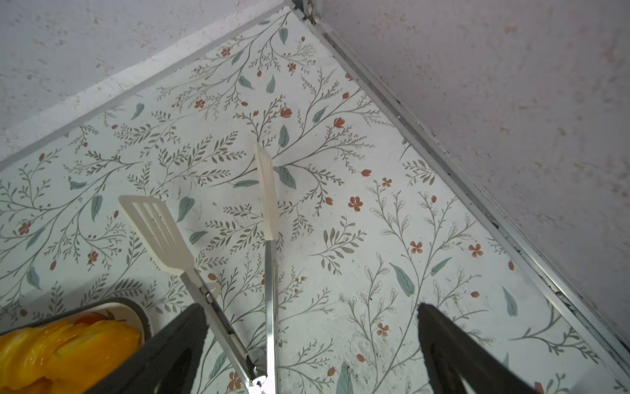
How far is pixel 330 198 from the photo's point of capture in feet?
0.87

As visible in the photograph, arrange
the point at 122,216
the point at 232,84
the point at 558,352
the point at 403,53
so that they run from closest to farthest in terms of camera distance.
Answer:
the point at 558,352 → the point at 122,216 → the point at 403,53 → the point at 232,84

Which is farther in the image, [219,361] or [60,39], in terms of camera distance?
[60,39]

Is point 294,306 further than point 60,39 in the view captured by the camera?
No

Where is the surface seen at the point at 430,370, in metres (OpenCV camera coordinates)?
(0.046, 0.064, 0.085)

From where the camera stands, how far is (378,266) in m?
0.24

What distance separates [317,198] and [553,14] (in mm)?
245

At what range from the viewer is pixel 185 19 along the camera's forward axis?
0.34 metres

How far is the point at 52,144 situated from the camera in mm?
313

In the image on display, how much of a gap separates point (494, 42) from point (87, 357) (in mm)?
460

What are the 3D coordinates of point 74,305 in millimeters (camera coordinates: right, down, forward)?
(-269, 118, 248)

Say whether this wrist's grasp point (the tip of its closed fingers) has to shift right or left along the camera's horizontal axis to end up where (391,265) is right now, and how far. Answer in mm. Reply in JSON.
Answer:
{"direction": "right", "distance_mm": 86}

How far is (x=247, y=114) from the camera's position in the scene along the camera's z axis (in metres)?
0.31

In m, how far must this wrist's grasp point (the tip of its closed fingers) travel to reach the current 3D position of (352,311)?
0.15

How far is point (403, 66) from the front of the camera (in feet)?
1.04

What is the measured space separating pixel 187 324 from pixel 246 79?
0.32 metres

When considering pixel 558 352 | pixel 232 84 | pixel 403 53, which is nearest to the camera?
pixel 558 352

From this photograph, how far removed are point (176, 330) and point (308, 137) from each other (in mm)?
246

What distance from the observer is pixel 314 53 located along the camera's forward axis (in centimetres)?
33.2

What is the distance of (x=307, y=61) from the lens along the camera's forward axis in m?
0.33

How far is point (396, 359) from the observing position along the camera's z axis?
8.48 inches

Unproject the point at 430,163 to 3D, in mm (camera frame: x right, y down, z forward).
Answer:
(145, -34, 272)

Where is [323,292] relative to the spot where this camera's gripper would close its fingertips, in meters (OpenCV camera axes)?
(0.012, 0.049, 0.142)

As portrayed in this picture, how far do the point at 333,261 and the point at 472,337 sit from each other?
15.0 cm

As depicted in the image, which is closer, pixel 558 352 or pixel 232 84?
pixel 558 352

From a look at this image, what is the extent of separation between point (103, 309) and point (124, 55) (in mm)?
333

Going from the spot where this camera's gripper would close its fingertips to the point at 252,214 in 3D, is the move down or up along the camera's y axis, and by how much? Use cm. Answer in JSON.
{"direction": "up", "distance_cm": 2.7}
